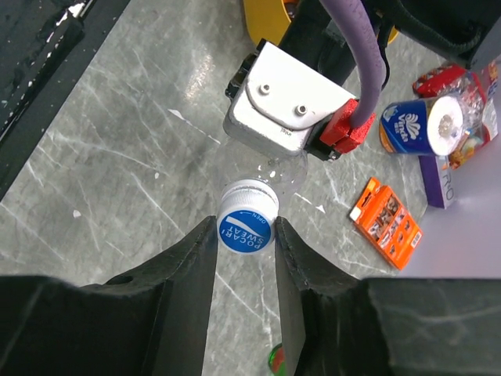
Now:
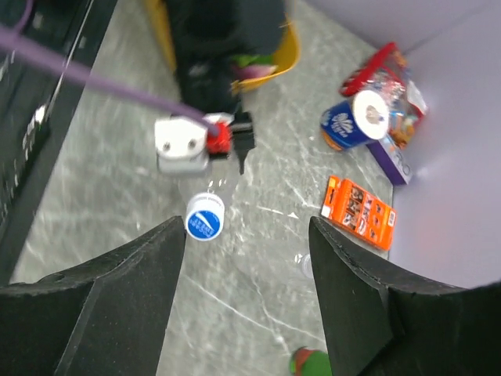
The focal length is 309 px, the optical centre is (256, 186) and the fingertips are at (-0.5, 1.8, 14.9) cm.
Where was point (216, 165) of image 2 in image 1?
[309, 159]
